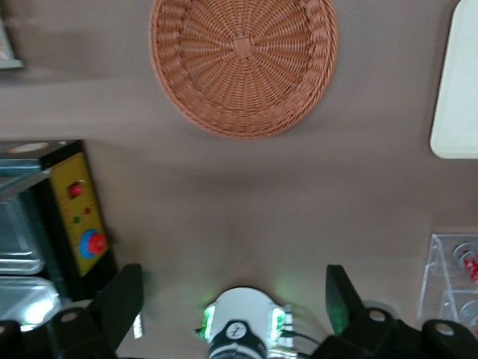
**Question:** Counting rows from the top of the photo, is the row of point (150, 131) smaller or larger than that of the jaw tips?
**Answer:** The row number is smaller for point (150, 131).

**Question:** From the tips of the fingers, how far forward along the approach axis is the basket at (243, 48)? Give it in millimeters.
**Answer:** The basket at (243, 48): 400mm.

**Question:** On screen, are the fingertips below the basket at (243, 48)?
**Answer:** Yes.

